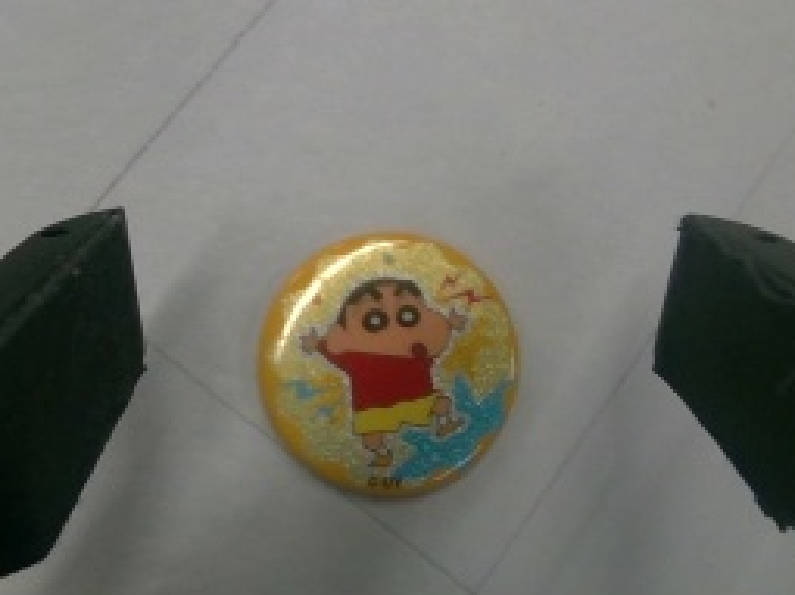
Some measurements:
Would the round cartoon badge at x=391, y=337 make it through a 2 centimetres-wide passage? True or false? False
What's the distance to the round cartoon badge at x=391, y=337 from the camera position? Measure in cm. It's roughly 11.2 centimetres from the lens.
